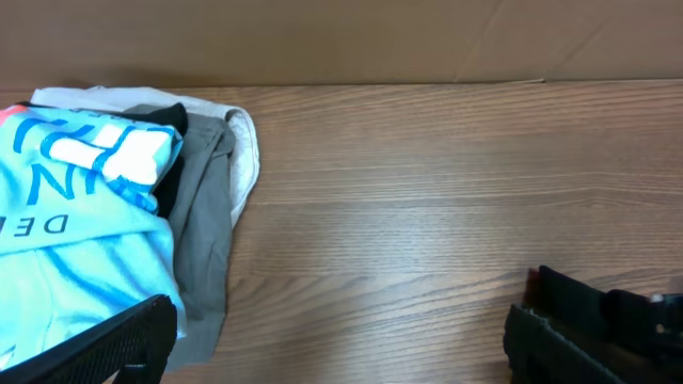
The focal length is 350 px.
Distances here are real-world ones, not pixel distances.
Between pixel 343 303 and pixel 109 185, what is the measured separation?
0.884 ft

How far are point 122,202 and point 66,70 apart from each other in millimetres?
295

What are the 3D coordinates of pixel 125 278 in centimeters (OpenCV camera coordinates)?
(-15.9, 6.3, 25.1)

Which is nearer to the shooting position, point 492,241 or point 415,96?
point 492,241

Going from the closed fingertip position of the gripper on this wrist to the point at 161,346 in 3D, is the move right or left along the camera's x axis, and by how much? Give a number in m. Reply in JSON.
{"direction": "left", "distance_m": 0.045}

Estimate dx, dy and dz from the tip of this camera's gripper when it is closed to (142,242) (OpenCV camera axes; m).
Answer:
(-0.150, 0.004, 0.166)

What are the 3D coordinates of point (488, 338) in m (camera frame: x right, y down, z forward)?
(0.170, 0.169, 0.401)

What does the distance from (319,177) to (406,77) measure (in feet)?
0.589

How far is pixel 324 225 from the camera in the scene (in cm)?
43.0

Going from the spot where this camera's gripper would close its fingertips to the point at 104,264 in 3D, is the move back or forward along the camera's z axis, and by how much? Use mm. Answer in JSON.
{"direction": "forward", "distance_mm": 149}

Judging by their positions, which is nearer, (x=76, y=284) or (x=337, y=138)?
(x=76, y=284)

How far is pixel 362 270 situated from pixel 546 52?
1.167 ft

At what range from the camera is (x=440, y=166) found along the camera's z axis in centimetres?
45.1

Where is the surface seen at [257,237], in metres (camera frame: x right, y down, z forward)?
(-0.104, 0.054, 0.426)

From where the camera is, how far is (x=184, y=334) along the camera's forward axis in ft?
0.939

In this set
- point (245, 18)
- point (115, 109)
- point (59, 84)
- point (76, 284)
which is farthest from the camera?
point (59, 84)

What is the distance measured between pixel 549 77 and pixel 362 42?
0.282 meters

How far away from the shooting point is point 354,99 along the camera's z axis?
18.60 inches

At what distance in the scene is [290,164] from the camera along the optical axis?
0.449 meters

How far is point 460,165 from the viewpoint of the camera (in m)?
0.452

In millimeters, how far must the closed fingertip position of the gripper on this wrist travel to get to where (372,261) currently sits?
331

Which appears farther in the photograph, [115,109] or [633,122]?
[633,122]

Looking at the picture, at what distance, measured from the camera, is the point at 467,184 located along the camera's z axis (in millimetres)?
446

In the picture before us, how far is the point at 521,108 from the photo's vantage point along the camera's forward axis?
473 mm

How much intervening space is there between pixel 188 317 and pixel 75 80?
0.342 meters

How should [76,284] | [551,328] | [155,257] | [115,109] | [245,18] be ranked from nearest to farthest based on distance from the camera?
[551,328]
[76,284]
[155,257]
[245,18]
[115,109]

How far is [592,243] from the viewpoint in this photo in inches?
16.90
